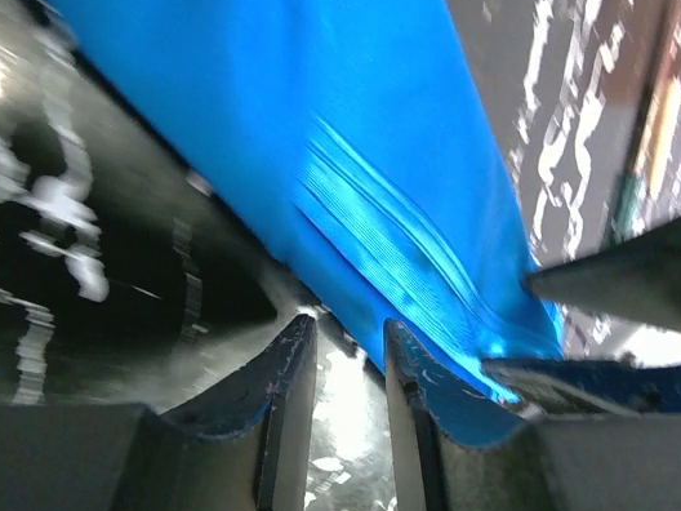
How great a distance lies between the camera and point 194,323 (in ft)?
0.43

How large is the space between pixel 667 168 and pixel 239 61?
16.82 inches

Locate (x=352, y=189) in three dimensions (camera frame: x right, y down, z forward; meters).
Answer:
(0.003, -0.018, 0.135)

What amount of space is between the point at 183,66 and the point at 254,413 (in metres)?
0.07

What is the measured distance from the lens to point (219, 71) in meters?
0.10

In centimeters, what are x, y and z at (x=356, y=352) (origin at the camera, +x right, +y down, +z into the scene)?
(0.6, 3.6, 18.5)

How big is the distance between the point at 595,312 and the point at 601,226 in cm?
14.8

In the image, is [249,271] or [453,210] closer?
[249,271]

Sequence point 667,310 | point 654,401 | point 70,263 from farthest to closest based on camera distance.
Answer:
point 667,310 → point 654,401 → point 70,263

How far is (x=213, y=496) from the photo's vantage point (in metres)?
0.05

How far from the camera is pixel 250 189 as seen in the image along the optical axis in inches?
4.78

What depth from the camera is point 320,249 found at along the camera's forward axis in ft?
0.45

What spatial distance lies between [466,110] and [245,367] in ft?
0.34

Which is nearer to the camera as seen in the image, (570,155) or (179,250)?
(179,250)

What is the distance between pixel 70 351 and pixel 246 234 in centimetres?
5.0

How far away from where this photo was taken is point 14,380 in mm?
105

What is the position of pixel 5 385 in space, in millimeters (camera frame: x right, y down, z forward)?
(-69, 27, 104)

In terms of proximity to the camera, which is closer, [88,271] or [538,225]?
[88,271]

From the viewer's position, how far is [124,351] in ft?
0.40

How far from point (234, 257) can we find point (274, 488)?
71 mm

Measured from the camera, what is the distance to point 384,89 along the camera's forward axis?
13.2 cm

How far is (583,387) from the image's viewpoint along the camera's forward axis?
0.515 ft

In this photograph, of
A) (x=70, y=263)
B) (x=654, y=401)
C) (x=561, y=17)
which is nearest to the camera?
(x=70, y=263)
